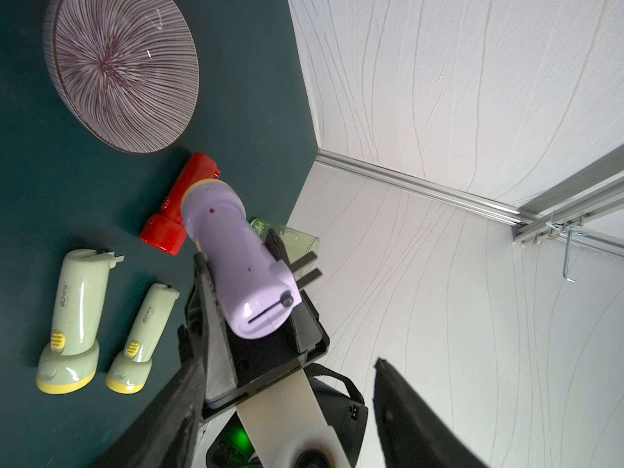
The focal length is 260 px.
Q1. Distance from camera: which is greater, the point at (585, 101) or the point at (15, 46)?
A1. The point at (585, 101) lies farther out.

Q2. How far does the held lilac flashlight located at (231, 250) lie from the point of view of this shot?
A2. Its depth is about 5.4 in.

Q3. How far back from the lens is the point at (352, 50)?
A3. Maybe 18.3 in.

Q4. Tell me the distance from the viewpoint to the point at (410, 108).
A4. Looks like 21.0 in.

